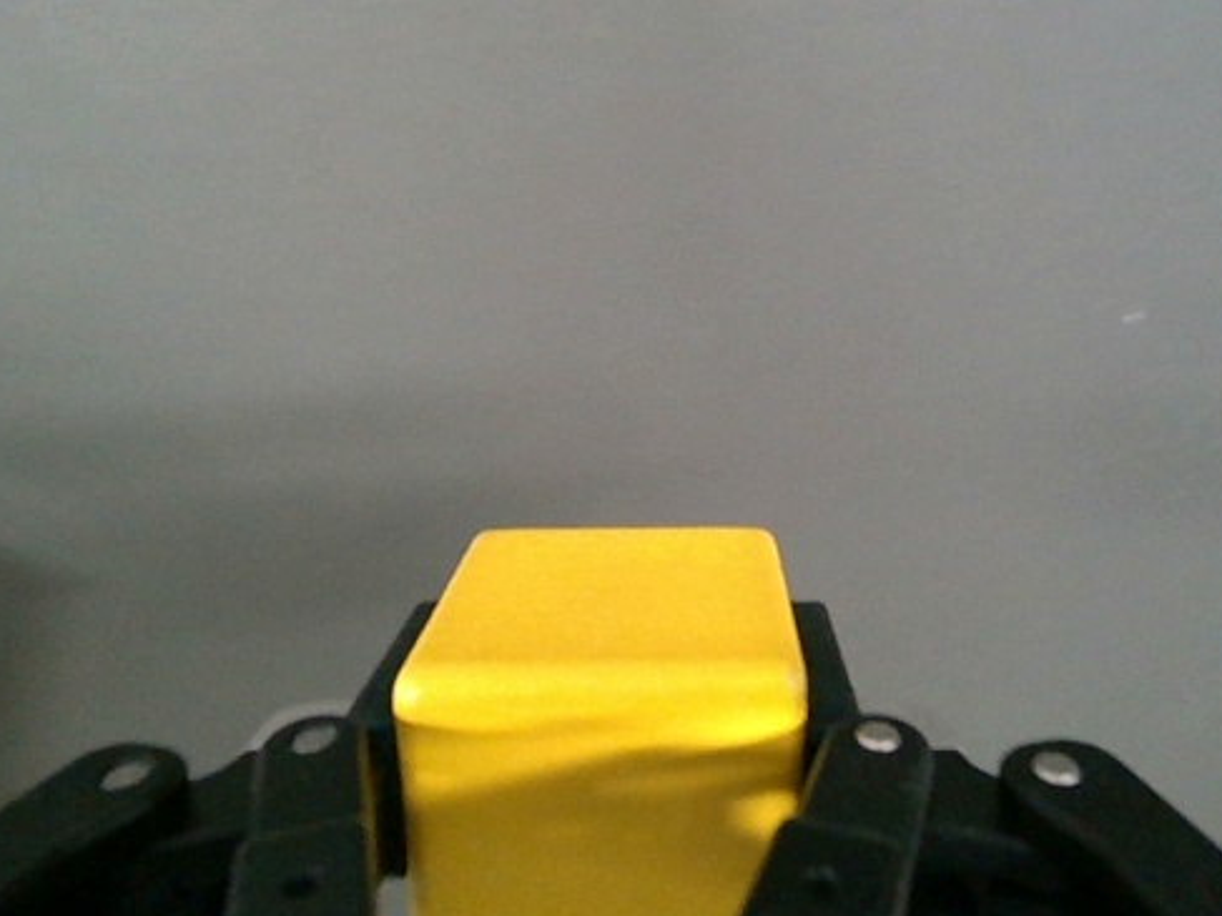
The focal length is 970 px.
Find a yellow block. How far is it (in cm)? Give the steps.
Position in the image: (603, 688)
Opposite edges: (397, 725), (804, 725)
Size in pixels = 804 - 397 = 407 px
Real size ≈ 4.8 cm
Depth = focal length × real size / size in pixels = 970 × 4.8 / 407 = 11.4 cm
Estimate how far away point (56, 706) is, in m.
0.53
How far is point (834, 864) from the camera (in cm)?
8.6
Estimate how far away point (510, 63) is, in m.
0.46
